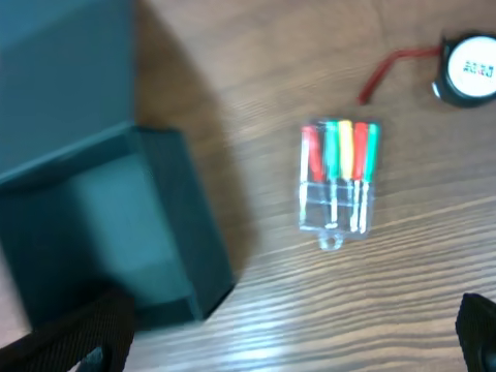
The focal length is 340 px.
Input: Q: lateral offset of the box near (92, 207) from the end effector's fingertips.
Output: For the box near (92, 207): 23.9 centimeters left.
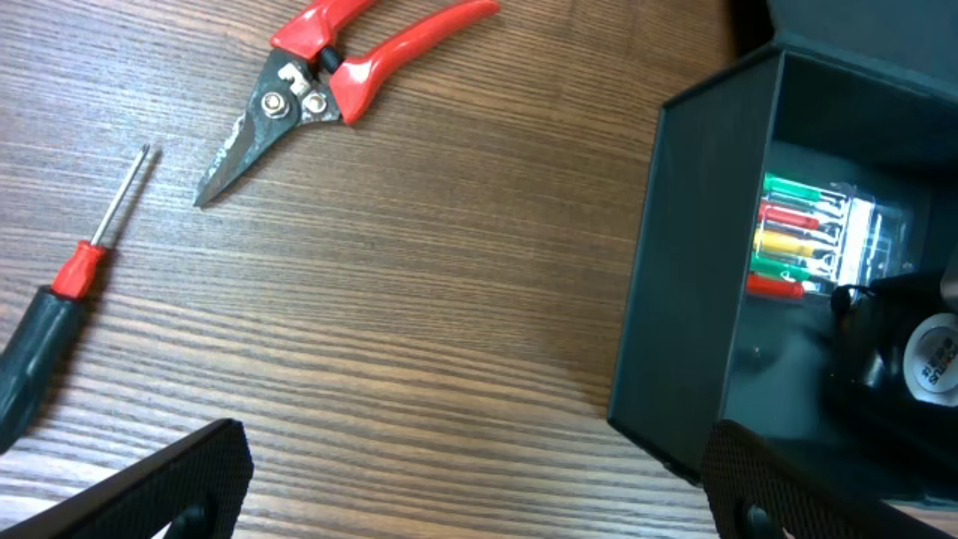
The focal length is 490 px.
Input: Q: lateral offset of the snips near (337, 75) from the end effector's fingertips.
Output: For the snips near (337, 75): 6.5 centimeters left.
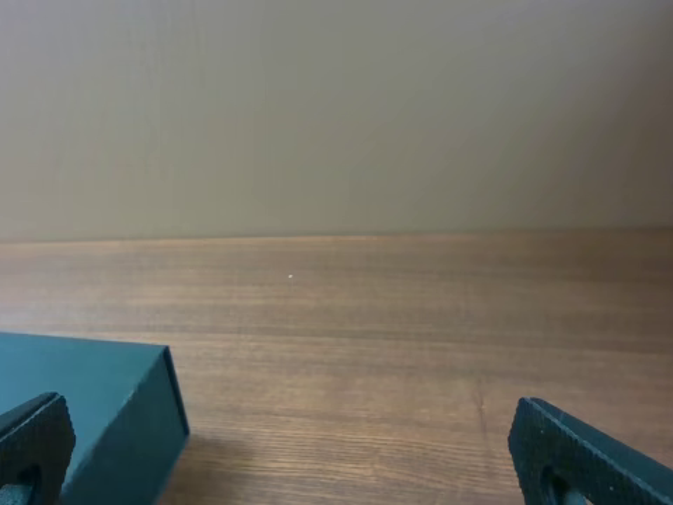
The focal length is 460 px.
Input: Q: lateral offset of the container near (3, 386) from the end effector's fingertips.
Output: For the container near (3, 386): 17.6 centimeters left.
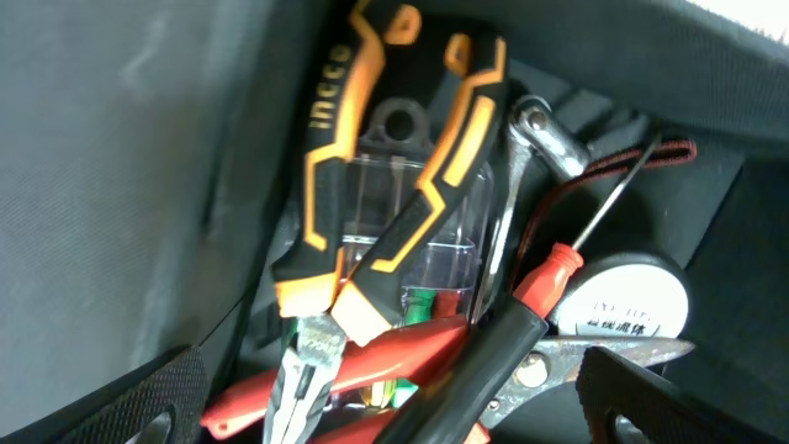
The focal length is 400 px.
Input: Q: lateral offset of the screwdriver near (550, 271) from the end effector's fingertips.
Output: For the screwdriver near (550, 271): 5.2 centimeters right.
